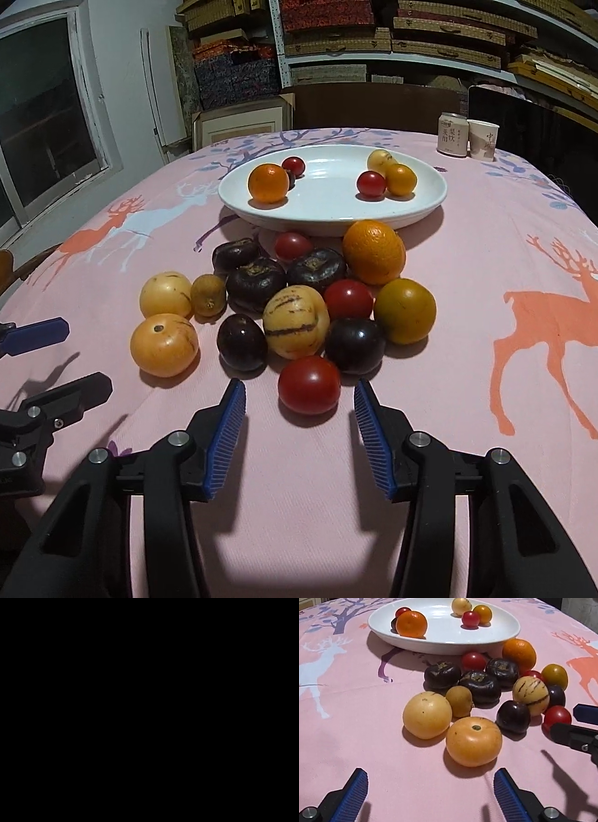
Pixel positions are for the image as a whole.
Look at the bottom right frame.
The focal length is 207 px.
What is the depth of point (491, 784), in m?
0.148
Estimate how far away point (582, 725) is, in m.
0.188
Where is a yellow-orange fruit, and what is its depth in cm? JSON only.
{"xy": [474, 741], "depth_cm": 14.5}
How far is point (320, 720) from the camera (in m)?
0.197
